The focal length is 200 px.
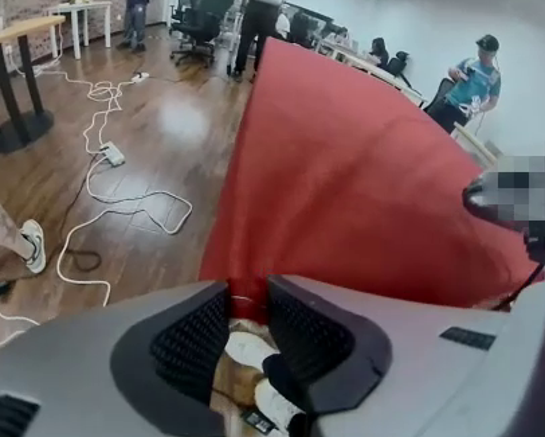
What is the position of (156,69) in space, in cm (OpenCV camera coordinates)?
(-138.4, -173.4, 175.2)

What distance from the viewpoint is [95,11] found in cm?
149.9

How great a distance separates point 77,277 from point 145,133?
3.329 ft

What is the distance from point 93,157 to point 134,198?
0.442 metres

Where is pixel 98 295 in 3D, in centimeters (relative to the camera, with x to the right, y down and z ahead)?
(-68.9, 35.3, 66.3)

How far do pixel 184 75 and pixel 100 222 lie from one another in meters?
1.971

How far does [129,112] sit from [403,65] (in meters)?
4.208

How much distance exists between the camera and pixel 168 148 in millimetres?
1173

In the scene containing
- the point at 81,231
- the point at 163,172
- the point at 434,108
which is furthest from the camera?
the point at 434,108

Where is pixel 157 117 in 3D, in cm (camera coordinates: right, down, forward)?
(-90.1, -76.3, 130.0)

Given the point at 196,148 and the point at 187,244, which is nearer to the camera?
the point at 187,244

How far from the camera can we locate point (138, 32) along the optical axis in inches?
73.69

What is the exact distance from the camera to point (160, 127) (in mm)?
1257

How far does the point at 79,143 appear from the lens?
3.046ft

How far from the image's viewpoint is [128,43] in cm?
205.7

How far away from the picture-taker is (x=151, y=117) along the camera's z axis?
1.271 m

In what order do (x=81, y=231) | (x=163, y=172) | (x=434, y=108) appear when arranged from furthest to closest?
(x=434, y=108) → (x=163, y=172) → (x=81, y=231)

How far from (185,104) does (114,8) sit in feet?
12.211

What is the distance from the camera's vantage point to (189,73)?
1.895 meters

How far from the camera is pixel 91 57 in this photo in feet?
5.062

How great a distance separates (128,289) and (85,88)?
6.499ft

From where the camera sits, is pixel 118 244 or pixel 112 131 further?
pixel 112 131
